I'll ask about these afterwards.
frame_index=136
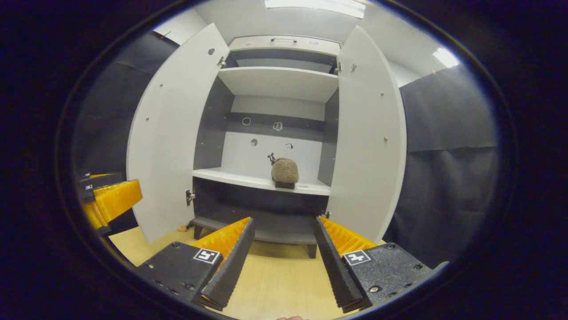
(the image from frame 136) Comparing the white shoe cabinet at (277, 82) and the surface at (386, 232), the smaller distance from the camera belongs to the white shoe cabinet at (277, 82).
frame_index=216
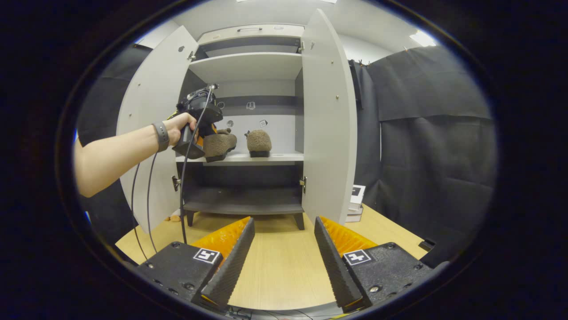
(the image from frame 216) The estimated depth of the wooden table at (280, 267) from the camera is 276 mm.
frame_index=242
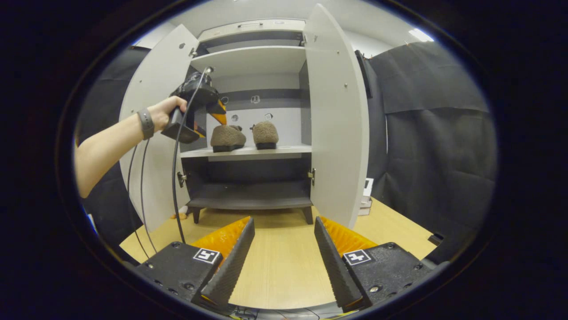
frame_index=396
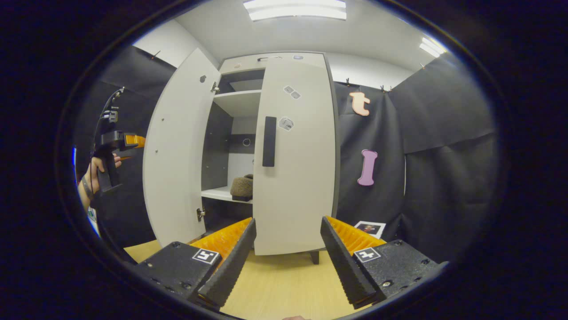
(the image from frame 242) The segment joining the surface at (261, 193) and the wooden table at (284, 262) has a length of 285 mm.
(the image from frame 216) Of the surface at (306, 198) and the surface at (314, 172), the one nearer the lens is the surface at (314, 172).
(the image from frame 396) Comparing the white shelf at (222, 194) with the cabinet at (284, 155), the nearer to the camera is the cabinet.
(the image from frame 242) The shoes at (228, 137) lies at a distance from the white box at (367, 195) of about 583 mm.
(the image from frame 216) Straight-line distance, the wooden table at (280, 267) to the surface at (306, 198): 237 mm.
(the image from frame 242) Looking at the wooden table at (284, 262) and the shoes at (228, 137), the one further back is the shoes.
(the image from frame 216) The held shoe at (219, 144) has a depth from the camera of 357 mm.
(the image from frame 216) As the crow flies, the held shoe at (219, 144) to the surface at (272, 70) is 485 mm.
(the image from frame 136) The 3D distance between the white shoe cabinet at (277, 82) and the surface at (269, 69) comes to 96 mm.
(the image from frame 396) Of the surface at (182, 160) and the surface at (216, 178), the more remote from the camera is the surface at (216, 178).
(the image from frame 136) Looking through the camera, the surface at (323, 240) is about 103 mm away.
